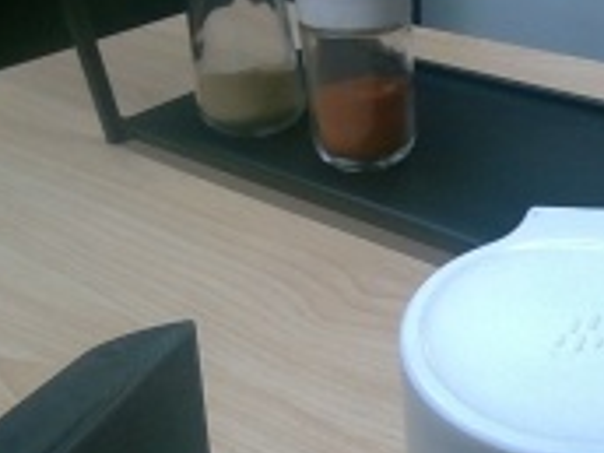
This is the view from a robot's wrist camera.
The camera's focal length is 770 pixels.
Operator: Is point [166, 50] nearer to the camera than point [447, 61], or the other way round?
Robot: That's point [447, 61].
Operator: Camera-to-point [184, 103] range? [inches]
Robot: About 24.4 inches from the camera.
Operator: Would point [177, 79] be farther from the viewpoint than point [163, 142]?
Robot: yes
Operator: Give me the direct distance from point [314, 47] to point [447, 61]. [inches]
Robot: ~10.6 inches
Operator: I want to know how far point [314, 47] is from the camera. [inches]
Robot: Point [314, 47] sits about 18.1 inches away.
